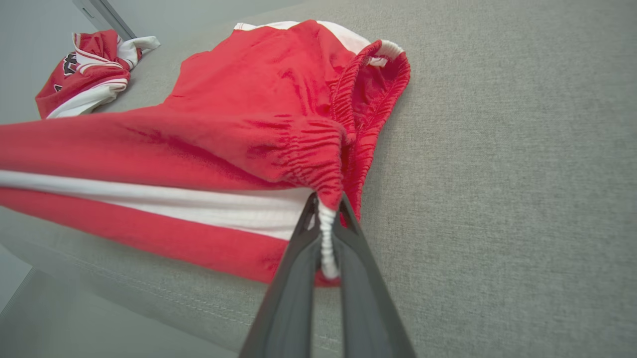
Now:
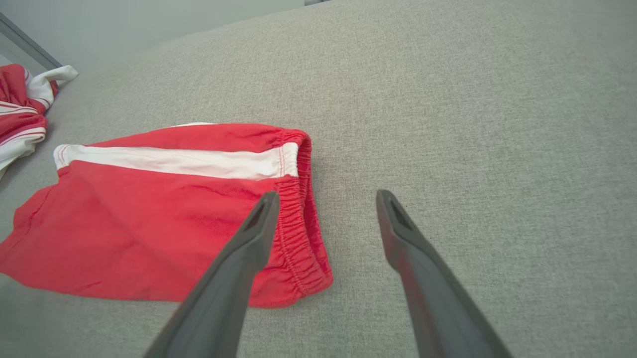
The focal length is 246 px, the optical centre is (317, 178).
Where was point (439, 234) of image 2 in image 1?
[510, 179]
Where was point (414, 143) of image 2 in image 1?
[486, 92]
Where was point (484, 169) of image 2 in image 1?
[570, 118]
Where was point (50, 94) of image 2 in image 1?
[135, 57]
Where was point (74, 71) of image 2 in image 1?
[157, 42]
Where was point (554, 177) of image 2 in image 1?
out of view
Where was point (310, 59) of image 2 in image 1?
[376, 21]
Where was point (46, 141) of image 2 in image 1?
[126, 91]
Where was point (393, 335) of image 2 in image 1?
[445, 280]
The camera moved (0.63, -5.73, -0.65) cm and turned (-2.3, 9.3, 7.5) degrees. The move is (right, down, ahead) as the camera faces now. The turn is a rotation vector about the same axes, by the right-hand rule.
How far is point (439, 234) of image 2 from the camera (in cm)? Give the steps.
Same point in image 1: (510, 179)
Lens distortion: small
With the camera's turn undone = (510, 179) rotated by (2.3, -9.3, -7.5) degrees = (451, 149)
Parallax in y = 149 - 234 = -85 px
Pixels from centre = 149 - 178 = -29 px
Depth = (focal length · move down - pixels from centre · move ahead) / parallax = (246 · (-5.73) - (-29) · (-0.65)) / (-85) = (-1409.58 - 18.85) / (-85) = -1428.43 / (-85) = 16.8 cm
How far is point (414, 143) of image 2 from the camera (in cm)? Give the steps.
Same point in image 1: (486, 92)
Lens distortion: small
With the camera's turn undone = (486, 92) rotated by (2.3, -9.3, -7.5) degrees = (423, 71)
Parallax in y = 71 - 143 = -72 px
Pixels from centre = 71 - 178 = -107 px
Depth = (focal length · move down - pixels from centre · move ahead) / parallax = (246 · (-5.73) - (-107) · (-0.65)) / (-72) = (-1409.58 - 69.55) / (-72) = -1479.13 / (-72) = 20.5 cm
